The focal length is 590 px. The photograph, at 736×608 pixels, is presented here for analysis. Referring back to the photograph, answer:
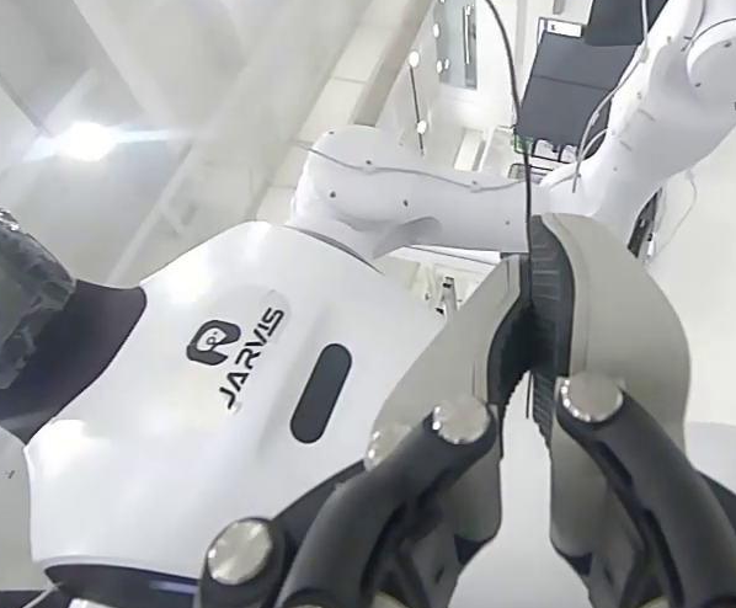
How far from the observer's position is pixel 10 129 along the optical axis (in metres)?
3.85

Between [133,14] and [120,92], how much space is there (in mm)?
535

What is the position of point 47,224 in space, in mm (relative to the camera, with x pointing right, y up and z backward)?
(-2003, 521, -4085)

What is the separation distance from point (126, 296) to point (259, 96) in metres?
4.99

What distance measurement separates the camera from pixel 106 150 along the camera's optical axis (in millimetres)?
4270

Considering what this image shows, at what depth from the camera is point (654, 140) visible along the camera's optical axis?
476 millimetres

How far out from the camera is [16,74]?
150.09 inches

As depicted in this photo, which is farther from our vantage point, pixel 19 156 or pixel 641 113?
pixel 19 156

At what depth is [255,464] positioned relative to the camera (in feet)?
1.30

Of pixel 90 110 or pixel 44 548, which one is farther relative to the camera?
pixel 90 110

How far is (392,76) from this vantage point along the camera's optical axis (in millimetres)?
5687

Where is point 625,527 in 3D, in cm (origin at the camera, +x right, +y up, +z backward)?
(3.3, -2.9, -7.4)

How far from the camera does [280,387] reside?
1.348 feet

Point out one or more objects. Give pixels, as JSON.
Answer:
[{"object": "zip tie", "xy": [516, 110]}]

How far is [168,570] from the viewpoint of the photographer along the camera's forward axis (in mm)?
399

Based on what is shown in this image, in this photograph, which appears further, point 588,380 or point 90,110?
point 90,110

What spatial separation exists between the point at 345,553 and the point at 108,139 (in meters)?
4.67

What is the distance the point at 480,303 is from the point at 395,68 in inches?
239.48
